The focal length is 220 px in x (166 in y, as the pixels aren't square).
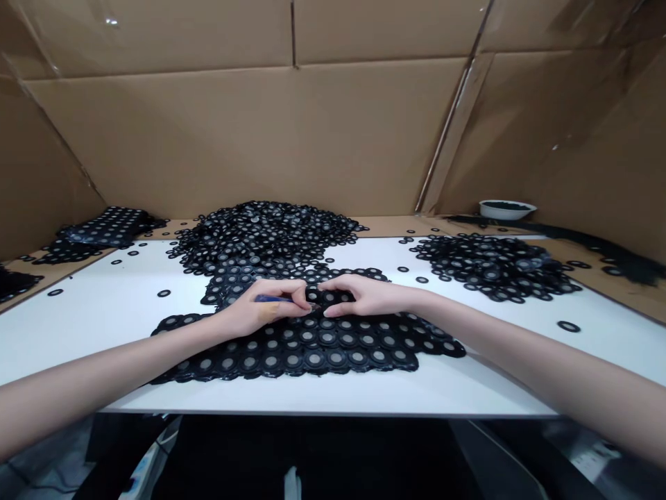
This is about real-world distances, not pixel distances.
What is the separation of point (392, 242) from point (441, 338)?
296 mm

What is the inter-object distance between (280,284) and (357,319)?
11.8 cm

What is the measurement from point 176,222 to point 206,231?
246 millimetres

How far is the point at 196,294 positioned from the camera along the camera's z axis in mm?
316

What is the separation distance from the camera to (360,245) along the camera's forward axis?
0.504 m

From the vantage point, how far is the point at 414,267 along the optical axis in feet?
1.402

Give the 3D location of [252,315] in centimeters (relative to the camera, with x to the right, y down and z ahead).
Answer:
(-8.0, 8.8, 20.8)

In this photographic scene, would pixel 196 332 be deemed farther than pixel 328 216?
No

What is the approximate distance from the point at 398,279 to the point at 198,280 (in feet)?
1.131

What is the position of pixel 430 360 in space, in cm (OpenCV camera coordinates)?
(10.1, 15.4, 25.0)

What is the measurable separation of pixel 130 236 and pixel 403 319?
636 millimetres

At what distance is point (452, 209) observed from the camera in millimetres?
690

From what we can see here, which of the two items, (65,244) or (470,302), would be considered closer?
(470,302)

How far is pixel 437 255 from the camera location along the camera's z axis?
1.489 ft

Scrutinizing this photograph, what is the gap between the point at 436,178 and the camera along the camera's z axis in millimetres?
630

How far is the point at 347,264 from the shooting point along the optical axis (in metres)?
0.423

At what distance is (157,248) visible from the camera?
0.445m

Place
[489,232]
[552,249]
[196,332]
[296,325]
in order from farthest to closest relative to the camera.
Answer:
[489,232] → [552,249] → [296,325] → [196,332]

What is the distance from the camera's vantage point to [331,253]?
0.461m

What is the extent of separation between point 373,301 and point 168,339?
21.4 cm

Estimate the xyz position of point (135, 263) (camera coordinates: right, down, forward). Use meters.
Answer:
(-0.401, 0.037, 0.384)

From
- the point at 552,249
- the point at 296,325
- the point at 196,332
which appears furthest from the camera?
the point at 552,249

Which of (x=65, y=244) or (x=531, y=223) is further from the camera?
(x=531, y=223)
